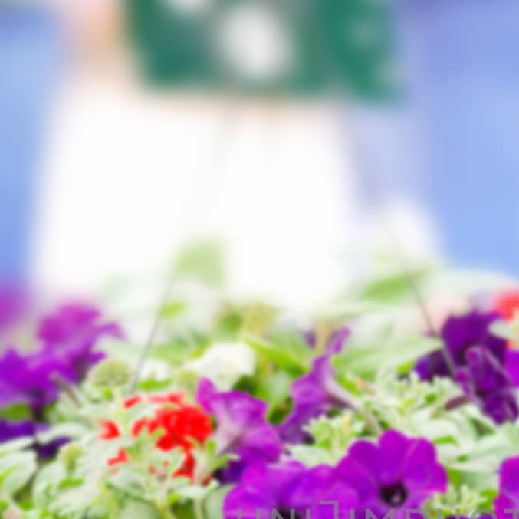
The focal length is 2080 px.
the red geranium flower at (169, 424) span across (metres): 0.058
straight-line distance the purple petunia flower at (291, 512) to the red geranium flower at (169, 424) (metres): 0.094
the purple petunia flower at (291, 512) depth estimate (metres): 1.045
